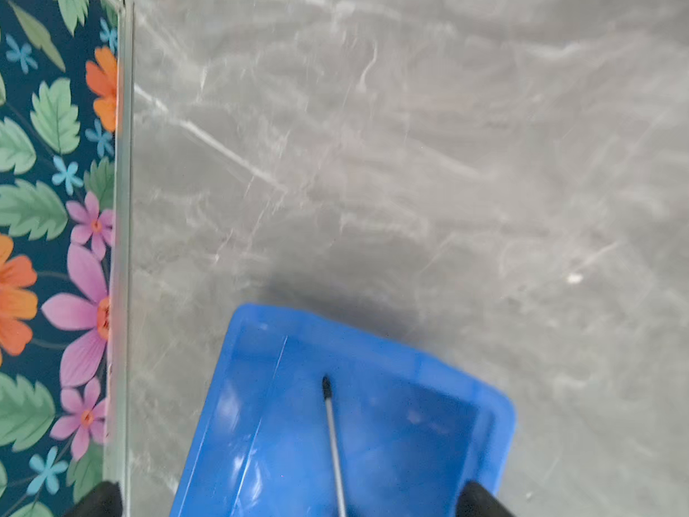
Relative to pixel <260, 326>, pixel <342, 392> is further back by 3cm.
